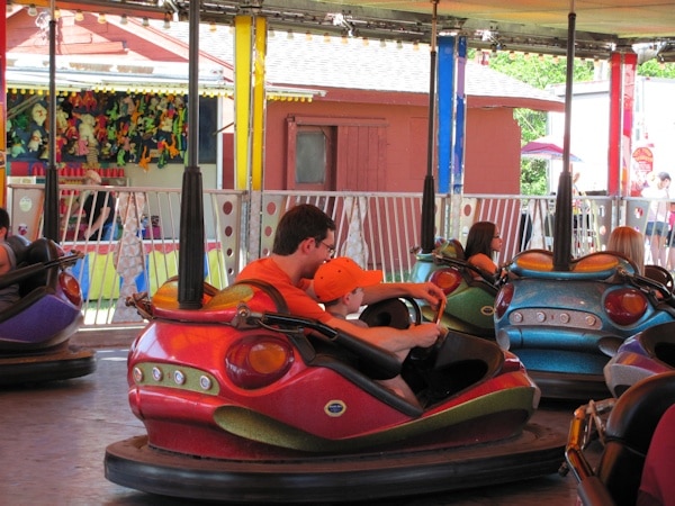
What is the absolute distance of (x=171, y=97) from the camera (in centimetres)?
1716

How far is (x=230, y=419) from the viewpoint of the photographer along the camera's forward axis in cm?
480

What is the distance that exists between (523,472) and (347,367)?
2.15 ft

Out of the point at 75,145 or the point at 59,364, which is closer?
the point at 59,364

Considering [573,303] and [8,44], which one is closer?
[573,303]

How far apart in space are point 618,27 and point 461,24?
1.41 m

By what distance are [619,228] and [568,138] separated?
2.06 ft

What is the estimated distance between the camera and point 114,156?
17.2 metres

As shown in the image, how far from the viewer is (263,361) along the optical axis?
190 inches

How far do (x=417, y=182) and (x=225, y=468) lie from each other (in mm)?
15409

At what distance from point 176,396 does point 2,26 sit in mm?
5151

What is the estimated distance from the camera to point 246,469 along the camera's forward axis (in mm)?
4707

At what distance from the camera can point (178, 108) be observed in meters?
17.3

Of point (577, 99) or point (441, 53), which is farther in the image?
point (577, 99)

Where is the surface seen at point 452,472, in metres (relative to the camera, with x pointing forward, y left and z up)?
(4.98, -0.30, -0.57)

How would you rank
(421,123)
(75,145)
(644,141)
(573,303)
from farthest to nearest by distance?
(644,141) > (421,123) > (75,145) > (573,303)

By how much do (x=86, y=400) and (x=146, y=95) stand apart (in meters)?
9.85

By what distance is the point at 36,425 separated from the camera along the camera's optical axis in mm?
6660

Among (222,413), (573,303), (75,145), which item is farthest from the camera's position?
(75,145)

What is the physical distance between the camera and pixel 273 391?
4797 millimetres

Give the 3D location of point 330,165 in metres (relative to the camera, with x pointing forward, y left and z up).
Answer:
(19.21, 0.07, 0.88)

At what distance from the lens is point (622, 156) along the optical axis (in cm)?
1417

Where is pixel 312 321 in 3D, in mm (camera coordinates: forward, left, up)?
(4816, 64, -172)
